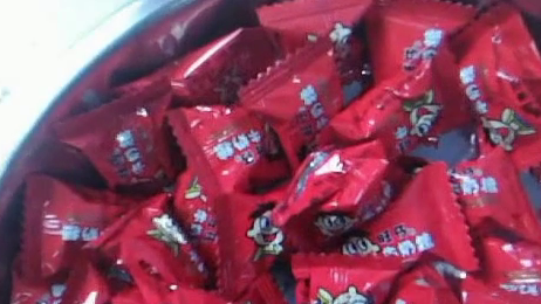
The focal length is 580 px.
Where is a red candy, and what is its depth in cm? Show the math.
Pixel: (295, 95)
Edge pixels: (278, 63), (326, 125)
Size in the image = √((326 - 278)² + (125 - 63)²) = 78 px
Actual size ≈ 2.2 cm
Depth = focal length · actual size / size in the image = 580 · 2.2 / 78 = 16.4 cm
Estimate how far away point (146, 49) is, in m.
0.158
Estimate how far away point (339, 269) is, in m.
0.154
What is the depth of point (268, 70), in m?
0.150
